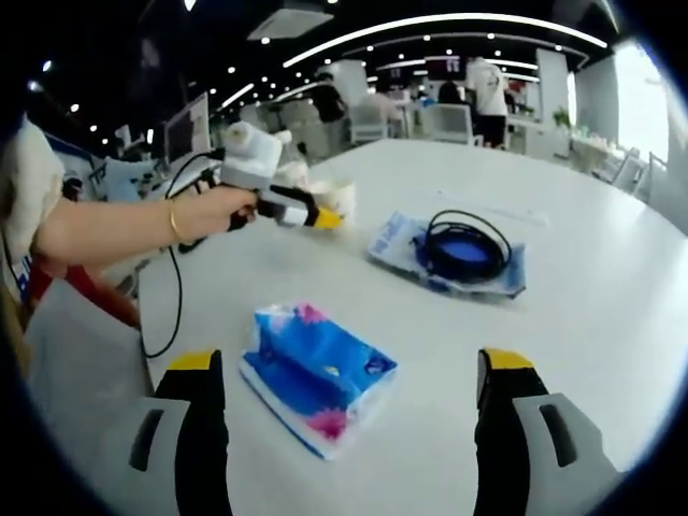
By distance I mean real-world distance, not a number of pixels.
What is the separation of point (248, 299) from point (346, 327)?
145 mm

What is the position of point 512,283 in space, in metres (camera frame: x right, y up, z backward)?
(0.181, -0.032, -0.204)

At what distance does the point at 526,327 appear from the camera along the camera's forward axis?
0.570ft

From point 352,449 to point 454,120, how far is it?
242.2 cm

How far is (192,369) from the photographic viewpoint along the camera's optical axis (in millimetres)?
73

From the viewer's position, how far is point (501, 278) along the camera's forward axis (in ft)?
0.71

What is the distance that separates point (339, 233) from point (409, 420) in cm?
29.7

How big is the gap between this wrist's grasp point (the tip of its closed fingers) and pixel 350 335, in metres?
0.09

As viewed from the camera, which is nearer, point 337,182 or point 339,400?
point 339,400

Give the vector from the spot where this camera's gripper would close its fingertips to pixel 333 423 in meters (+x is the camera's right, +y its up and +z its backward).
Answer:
(-0.023, -0.076, -0.014)

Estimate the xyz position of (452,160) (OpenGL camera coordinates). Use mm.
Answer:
(332, 301, -636)

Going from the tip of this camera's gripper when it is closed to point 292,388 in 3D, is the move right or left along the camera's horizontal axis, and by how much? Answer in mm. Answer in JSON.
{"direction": "left", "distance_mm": 59}

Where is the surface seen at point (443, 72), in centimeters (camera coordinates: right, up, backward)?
(121.6, 233.1, -203.5)

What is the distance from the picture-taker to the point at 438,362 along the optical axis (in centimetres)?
17.5

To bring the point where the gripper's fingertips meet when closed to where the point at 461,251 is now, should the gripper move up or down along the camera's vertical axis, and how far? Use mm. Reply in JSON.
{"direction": "up", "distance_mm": 60}

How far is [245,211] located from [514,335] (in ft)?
1.12

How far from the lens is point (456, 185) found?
468 millimetres

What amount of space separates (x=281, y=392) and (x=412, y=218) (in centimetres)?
32.7

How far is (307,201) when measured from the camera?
33.2cm

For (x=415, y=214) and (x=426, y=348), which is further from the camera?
(x=415, y=214)

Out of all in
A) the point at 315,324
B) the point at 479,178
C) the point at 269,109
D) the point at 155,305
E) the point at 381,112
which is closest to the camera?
the point at 315,324

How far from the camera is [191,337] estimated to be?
23.8cm

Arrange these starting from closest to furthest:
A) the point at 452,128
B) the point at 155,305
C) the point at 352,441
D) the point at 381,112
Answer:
the point at 352,441 < the point at 155,305 < the point at 452,128 < the point at 381,112

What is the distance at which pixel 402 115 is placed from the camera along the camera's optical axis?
2843 millimetres

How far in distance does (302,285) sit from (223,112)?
5035mm

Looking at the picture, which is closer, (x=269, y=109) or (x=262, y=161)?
(x=262, y=161)

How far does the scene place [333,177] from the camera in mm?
639
